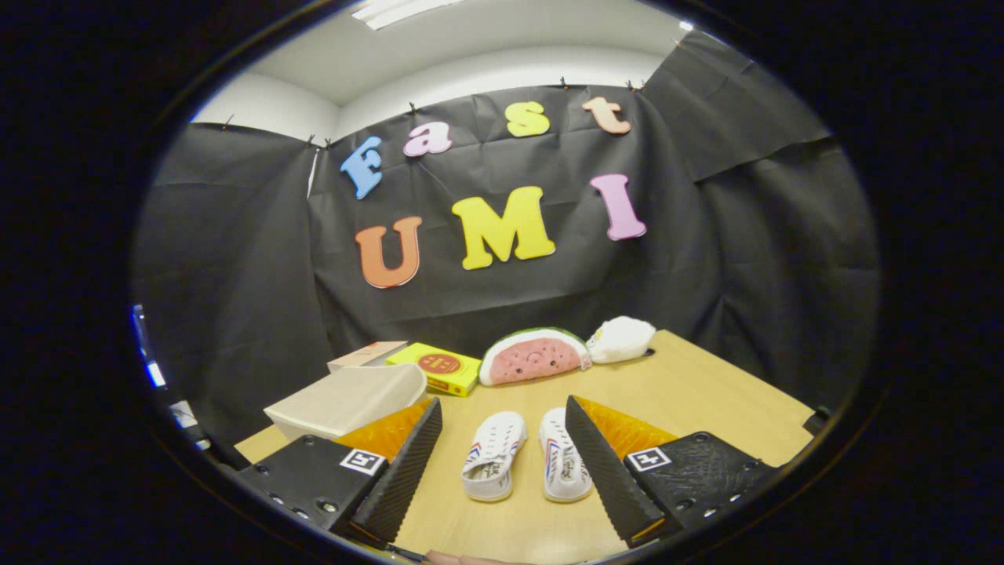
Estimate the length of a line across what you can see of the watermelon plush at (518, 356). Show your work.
Physical span ≈ 26.9 cm
Edges: (481, 363), (585, 346)
Apparent span = √((585 − 481)² + (363 − 346)²) = 105 px
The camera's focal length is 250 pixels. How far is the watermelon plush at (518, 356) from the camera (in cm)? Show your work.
Depth = focal length × physical span / apparent span = 250 × 26.9 / 105 = 64.0 cm
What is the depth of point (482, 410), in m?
0.474
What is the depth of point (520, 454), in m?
0.307
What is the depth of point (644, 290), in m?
0.885
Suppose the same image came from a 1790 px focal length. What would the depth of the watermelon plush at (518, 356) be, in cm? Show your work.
Depth = focal length × physical span / apparent span = 1790 × 26.9 / 105 = 458.6 cm
